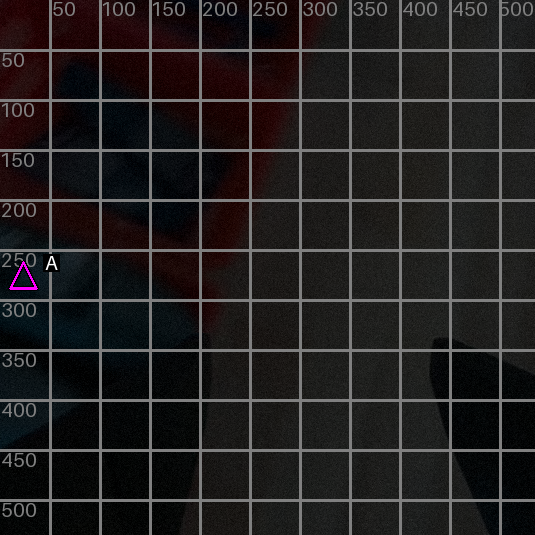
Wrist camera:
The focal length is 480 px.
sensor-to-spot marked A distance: 179mm
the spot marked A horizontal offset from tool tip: left 106mm
